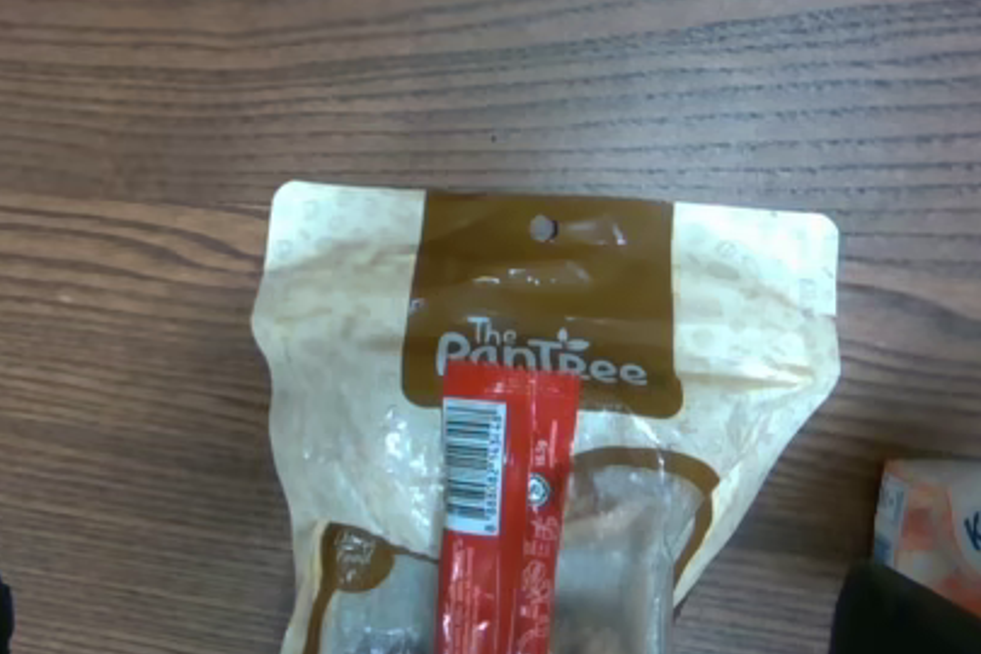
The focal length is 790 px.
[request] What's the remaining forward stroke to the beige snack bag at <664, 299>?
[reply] About 11.9 centimetres.
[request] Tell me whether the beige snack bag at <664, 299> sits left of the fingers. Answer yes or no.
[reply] no
